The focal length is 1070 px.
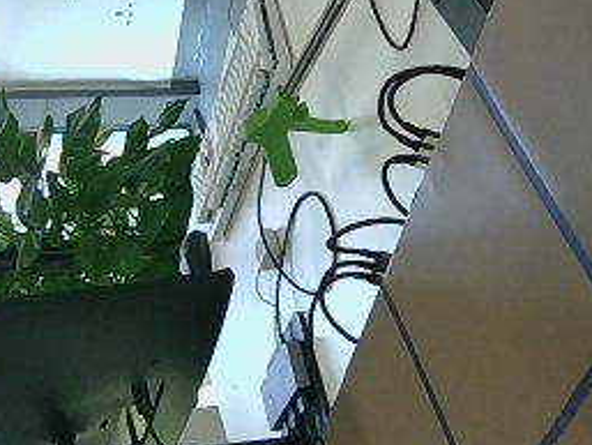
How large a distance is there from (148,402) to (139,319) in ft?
0.543

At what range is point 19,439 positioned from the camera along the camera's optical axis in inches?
48.86

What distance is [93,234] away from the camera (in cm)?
313.8

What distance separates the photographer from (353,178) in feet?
3.786

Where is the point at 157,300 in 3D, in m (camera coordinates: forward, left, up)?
(1.122, 0.143, -0.081)

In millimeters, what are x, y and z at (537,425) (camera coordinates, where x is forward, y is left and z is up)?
(713, -162, -135)

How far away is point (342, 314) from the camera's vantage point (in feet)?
3.734

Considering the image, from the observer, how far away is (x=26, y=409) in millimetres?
1193

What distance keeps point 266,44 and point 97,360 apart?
17.28 inches

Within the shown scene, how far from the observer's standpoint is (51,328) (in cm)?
109.8

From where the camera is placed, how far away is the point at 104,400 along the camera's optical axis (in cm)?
122.9

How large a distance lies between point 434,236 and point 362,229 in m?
0.249

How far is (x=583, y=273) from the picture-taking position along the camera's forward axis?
653 mm

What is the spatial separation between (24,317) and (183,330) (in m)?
0.180

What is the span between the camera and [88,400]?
1218mm

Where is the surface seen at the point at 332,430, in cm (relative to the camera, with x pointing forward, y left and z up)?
(107.3, -3.7, -20.6)

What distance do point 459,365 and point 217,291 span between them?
0.390m
